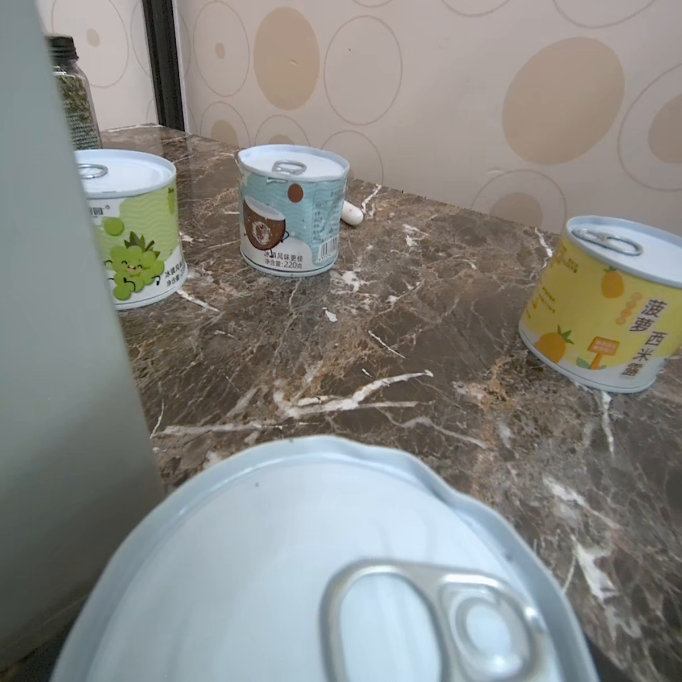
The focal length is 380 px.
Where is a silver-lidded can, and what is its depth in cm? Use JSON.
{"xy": [290, 176], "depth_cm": 22.9}
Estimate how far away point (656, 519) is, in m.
0.150
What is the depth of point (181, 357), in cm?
19.5
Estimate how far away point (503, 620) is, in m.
0.063
